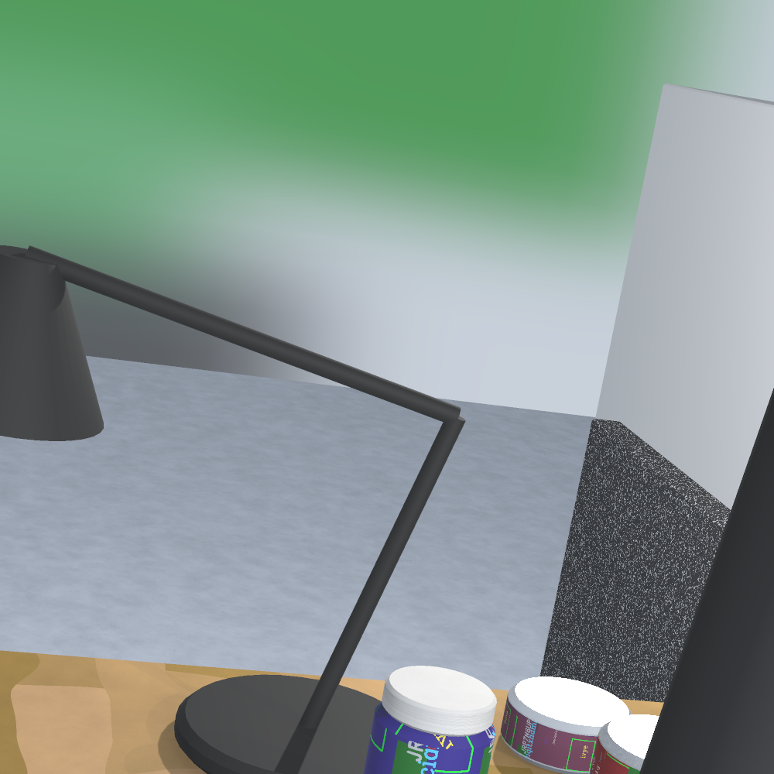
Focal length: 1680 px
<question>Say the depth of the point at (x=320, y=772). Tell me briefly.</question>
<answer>38.8 inches from the camera.</answer>
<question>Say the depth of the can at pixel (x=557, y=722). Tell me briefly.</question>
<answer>42.4 inches from the camera.</answer>
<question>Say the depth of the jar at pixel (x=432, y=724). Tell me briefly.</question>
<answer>34.7 inches from the camera.</answer>
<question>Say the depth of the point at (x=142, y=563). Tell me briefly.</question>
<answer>140.8 inches from the camera.</answer>
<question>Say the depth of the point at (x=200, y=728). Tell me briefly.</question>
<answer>39.9 inches from the camera.</answer>
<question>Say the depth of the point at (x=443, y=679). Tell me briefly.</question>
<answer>36.2 inches from the camera.</answer>
